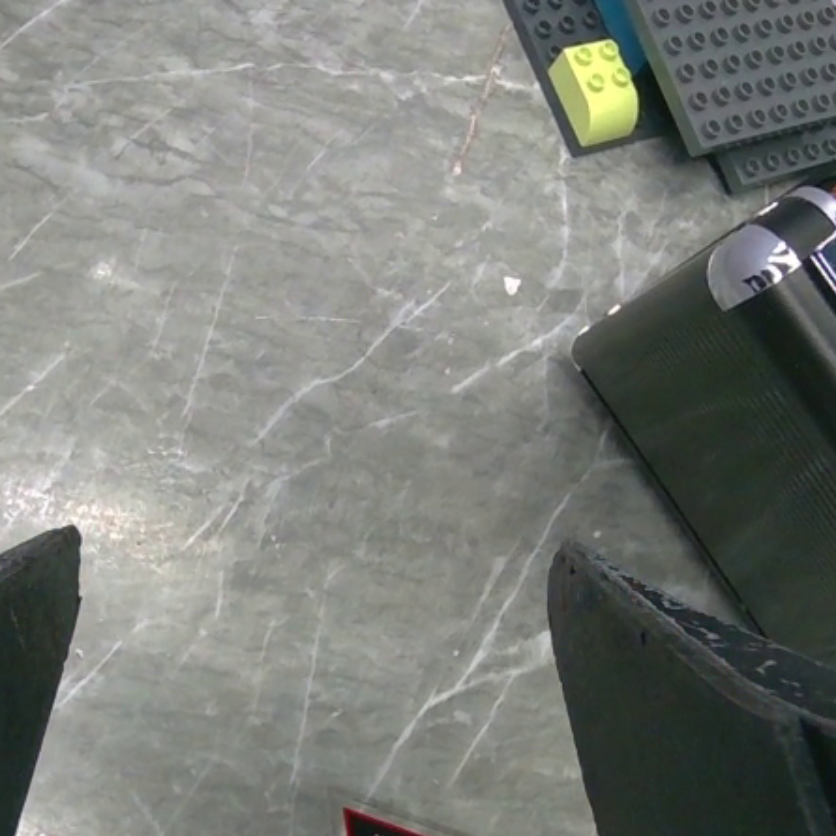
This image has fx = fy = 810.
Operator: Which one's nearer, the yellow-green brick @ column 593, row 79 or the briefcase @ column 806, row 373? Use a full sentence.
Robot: Out of the yellow-green brick @ column 593, row 79 and the briefcase @ column 806, row 373, closest to the camera is the briefcase.
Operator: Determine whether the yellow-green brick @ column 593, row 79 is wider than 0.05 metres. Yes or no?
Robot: No.
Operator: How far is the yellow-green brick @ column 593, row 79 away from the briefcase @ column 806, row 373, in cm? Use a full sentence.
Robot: As the crow flies, the yellow-green brick @ column 593, row 79 to the briefcase @ column 806, row 373 is 29.8 centimetres.
